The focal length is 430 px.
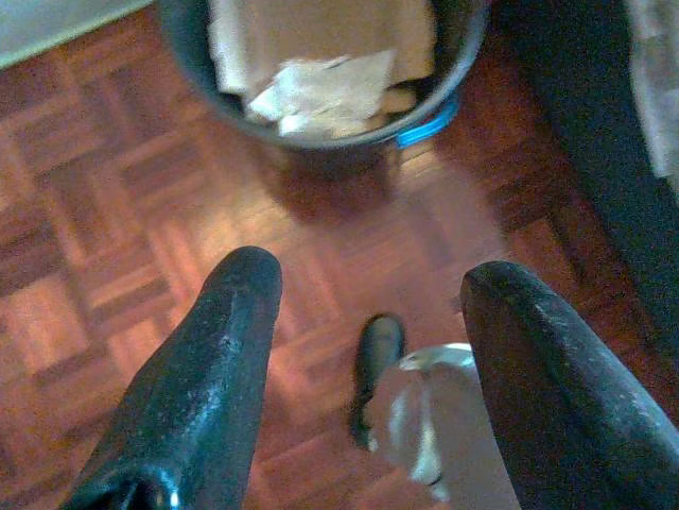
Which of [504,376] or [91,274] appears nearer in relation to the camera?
[504,376]

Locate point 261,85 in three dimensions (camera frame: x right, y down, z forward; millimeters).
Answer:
(-96, -210, 525)

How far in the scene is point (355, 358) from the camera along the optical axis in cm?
66.3

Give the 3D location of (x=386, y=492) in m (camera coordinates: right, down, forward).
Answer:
(0.073, 0.363, 0.653)

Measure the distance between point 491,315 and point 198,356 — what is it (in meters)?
0.058

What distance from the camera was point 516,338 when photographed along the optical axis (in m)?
0.076

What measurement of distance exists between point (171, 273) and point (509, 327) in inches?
26.65

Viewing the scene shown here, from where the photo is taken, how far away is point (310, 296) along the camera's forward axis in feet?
2.219

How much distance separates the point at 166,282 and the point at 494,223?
53.1 centimetres

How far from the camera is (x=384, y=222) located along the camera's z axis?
676mm

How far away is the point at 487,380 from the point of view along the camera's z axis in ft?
0.304

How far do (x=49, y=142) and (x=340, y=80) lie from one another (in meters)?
0.504

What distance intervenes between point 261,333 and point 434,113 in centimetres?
39.5

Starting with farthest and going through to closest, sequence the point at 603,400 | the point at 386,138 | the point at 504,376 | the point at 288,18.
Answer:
the point at 288,18 → the point at 386,138 → the point at 504,376 → the point at 603,400

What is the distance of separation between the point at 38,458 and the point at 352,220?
0.624 meters

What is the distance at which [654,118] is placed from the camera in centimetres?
46.3

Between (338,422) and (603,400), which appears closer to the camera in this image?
(603,400)

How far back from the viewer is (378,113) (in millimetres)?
512

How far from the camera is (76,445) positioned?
2.211 feet

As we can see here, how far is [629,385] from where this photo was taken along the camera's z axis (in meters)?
0.060

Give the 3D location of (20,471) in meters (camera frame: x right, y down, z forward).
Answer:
(-0.504, 0.340, 0.676)

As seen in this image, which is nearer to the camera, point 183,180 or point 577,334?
point 577,334

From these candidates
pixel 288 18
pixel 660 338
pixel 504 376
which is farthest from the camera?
pixel 660 338
